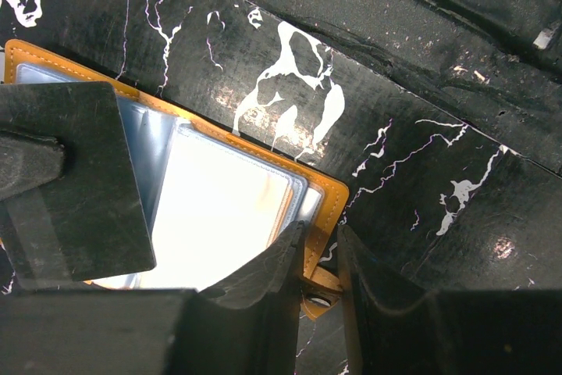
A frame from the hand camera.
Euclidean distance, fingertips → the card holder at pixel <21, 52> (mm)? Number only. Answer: 154
